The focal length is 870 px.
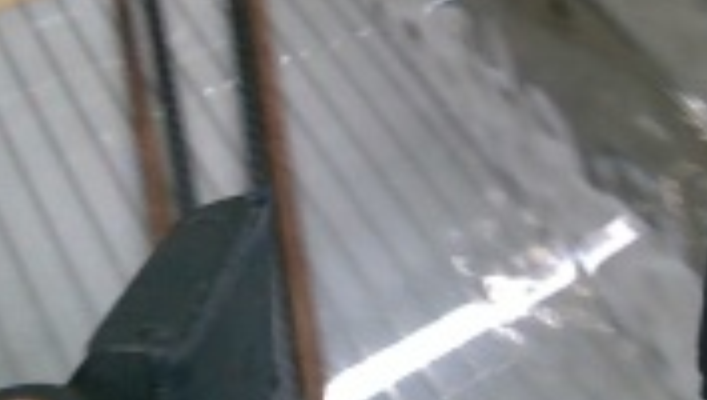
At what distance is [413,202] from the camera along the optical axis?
9.21 inches

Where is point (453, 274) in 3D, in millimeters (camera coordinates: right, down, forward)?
(26, 19, 223)

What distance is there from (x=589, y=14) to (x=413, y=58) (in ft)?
0.27

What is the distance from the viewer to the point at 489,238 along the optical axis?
0.23m

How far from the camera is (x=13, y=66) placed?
0.842 ft

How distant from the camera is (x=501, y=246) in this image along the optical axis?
227 mm

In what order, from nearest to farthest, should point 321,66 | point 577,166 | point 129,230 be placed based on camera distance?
point 577,166 → point 129,230 → point 321,66

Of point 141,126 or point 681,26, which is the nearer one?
point 681,26

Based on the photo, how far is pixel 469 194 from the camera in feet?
0.77

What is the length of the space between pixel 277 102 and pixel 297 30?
0.092 ft

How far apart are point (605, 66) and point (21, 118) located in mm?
160

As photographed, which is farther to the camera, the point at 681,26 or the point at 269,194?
the point at 269,194

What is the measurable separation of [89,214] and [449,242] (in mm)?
94

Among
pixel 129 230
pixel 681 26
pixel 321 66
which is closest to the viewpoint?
pixel 681 26

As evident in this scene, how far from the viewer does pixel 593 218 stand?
215mm

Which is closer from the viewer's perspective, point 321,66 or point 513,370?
point 513,370

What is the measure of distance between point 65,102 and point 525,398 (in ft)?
0.49

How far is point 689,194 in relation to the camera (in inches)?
7.08

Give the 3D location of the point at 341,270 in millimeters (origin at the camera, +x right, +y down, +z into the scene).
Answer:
(-3, 18, 223)

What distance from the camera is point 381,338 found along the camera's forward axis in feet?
0.70

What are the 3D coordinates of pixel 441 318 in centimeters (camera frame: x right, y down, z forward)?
(2.2, 3.0, 21.7)

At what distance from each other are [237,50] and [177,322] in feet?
0.64

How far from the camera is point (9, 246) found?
8.93 inches
